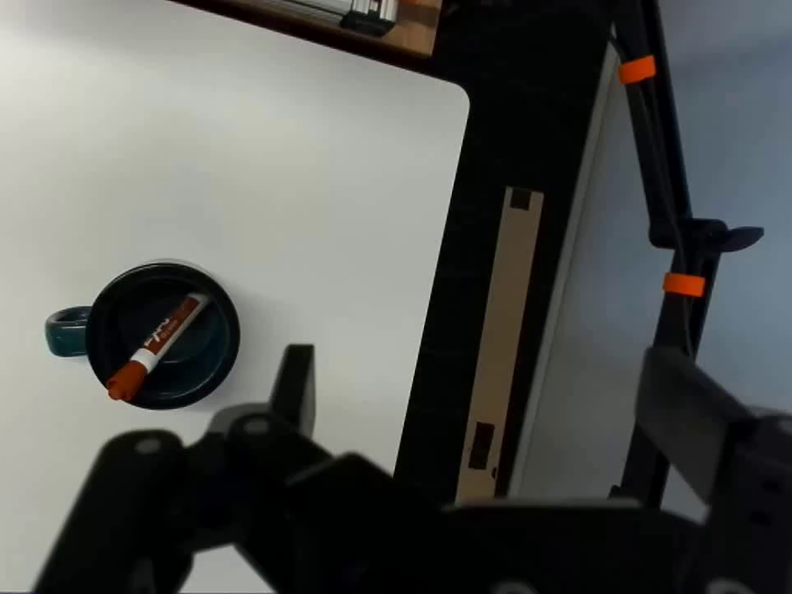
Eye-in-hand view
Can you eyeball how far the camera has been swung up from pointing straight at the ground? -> 22°.
